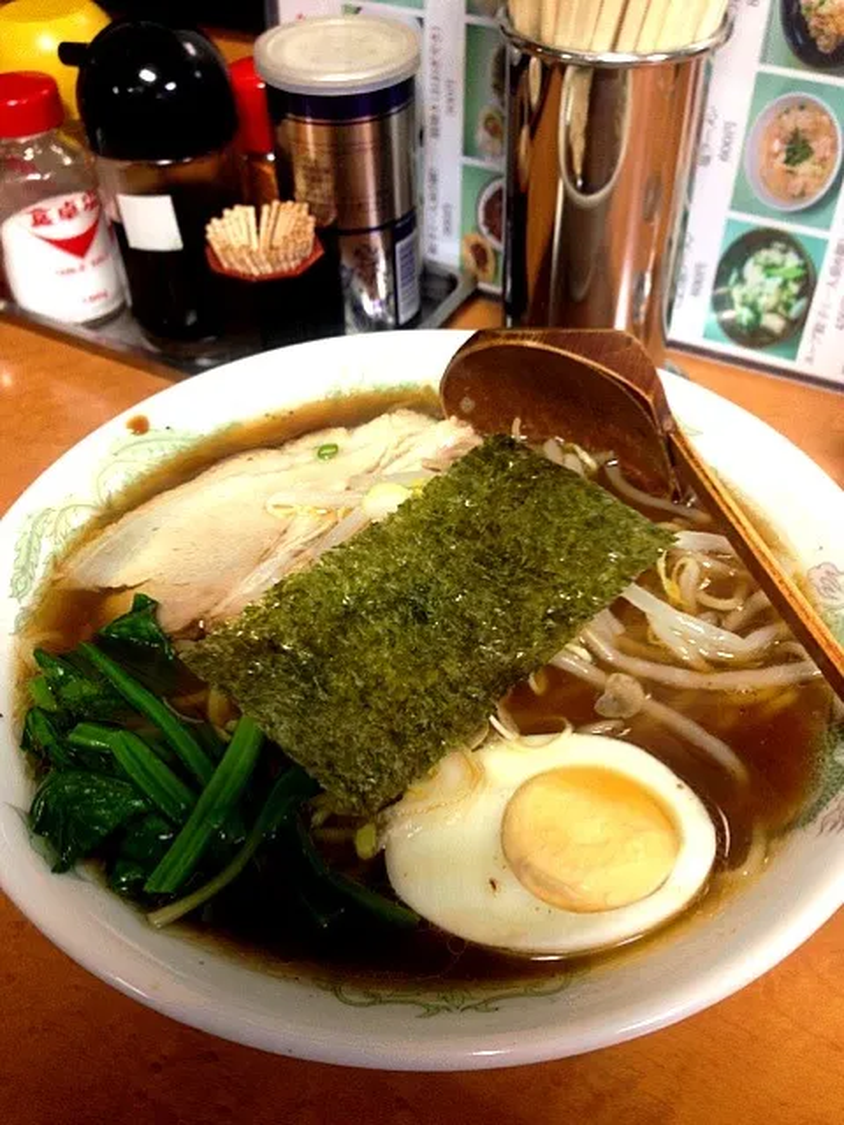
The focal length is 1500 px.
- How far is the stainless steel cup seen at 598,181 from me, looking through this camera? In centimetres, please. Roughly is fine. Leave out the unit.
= 55
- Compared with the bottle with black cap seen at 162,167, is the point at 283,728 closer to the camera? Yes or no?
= Yes.
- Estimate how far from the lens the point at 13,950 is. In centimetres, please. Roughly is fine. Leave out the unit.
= 46
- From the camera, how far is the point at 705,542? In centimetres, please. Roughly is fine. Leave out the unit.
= 52
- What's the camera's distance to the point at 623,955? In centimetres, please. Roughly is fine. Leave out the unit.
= 42
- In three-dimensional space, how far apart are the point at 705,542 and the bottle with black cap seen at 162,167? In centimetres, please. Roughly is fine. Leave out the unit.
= 27
